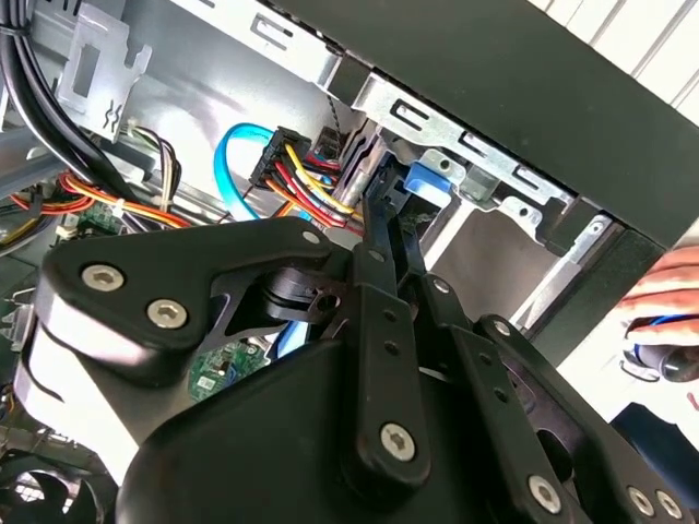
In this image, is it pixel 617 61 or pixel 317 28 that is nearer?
pixel 317 28

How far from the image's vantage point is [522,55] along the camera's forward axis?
0.400 feet

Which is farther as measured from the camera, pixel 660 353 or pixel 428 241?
pixel 660 353

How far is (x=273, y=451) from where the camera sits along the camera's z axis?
0.203ft

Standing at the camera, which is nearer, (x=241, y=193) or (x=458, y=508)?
(x=458, y=508)

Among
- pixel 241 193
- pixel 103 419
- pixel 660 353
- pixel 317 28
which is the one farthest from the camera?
pixel 660 353

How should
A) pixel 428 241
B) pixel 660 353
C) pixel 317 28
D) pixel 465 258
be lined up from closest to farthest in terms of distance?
pixel 317 28
pixel 428 241
pixel 465 258
pixel 660 353

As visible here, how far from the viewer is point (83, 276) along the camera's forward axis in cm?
6.9

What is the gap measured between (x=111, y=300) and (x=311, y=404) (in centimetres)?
3.6

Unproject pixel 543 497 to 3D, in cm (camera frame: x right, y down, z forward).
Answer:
(2.9, 3.5, 6.4)

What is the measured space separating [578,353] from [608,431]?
1.112 ft

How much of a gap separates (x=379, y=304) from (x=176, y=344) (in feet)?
0.143

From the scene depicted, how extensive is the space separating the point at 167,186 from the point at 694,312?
1.244ft

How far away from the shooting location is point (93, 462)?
355mm

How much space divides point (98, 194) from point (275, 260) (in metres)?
0.155

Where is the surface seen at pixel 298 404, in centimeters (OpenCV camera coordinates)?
(-0.8, 2.4, 7.1)

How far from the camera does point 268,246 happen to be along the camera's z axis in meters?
0.100

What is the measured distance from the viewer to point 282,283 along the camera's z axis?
10.8cm

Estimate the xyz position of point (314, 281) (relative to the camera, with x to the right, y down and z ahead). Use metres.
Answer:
(-0.009, 0.005, 0.108)

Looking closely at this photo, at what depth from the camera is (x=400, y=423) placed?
0.068 m

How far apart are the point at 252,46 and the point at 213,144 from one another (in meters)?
0.191

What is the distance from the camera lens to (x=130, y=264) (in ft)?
0.249

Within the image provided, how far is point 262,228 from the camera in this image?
0.342 ft
